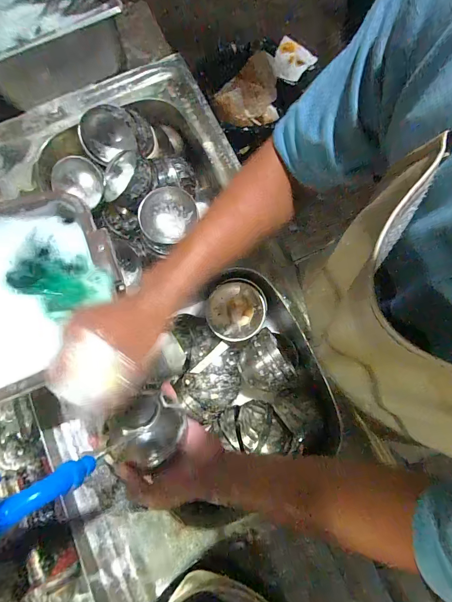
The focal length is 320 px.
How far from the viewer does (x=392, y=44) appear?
0.22 meters

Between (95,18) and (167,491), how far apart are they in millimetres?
776

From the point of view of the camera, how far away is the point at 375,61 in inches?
9.34

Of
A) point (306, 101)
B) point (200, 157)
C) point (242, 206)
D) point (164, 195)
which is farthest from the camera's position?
point (200, 157)

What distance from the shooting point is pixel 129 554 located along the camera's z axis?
52.8 centimetres

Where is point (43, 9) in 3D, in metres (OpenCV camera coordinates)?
(-0.322, -0.519, 0.578)

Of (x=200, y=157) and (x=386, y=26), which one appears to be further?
(x=200, y=157)

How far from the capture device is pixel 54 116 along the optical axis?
693mm

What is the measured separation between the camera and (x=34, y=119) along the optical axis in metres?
0.69

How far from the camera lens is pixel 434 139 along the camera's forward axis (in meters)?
0.19

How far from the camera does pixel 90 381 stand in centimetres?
29.6

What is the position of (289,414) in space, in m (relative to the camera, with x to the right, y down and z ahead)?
(0.119, 0.208, 0.592)

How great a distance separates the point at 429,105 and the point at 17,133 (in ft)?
2.56

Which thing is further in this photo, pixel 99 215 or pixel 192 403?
pixel 99 215

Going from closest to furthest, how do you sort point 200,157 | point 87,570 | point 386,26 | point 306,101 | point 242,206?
point 386,26, point 306,101, point 242,206, point 87,570, point 200,157

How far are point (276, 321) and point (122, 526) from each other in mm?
434

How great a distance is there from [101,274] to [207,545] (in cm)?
44.4

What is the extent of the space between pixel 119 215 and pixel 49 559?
1.936ft

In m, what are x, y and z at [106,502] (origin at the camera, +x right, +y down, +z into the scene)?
(-0.178, 0.303, 0.508)

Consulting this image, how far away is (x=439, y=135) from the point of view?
19.0 cm

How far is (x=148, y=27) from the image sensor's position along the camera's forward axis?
65.9cm

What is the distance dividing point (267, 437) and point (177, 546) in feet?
0.70

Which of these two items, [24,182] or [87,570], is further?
[24,182]
